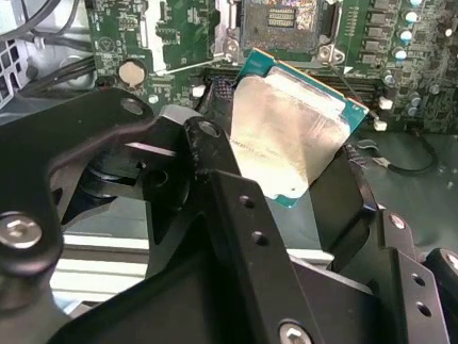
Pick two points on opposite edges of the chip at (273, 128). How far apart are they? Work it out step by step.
True size ≈ 3.8 cm
Edges: (232, 106), (331, 159)
Apparent size = √((331 − 232)² + (159 − 106)²) = 112 px
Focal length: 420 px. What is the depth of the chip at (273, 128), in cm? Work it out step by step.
Distance from the camera = focal length × true size / apparent size = 420 × 3.8 / 112 = 14.2 cm
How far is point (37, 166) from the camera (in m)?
0.075
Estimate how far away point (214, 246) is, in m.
0.080
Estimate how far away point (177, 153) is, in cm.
11.0
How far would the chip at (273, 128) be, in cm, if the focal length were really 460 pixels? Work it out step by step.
Distance from the camera = focal length × true size / apparent size = 460 × 3.8 / 112 = 15.6 cm
